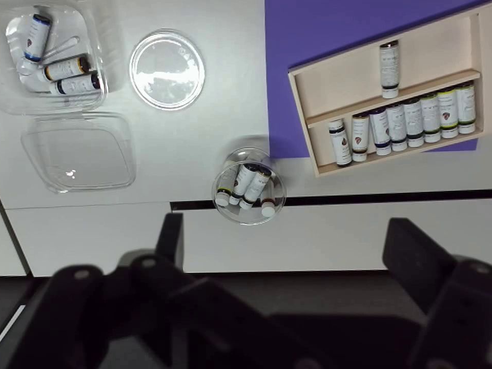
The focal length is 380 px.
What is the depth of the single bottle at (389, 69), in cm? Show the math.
Actual size ≈ 7.8 cm
Opposite edges: (389, 42), (389, 98)
Size in pixels = 98 − 42 = 56 px
Distance from the camera = focal length × actual size / size in pixels = 380 × 7.8 / 56 = 52.9 cm
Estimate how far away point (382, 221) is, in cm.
68.9
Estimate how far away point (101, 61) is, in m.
0.588
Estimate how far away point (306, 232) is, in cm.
71.4
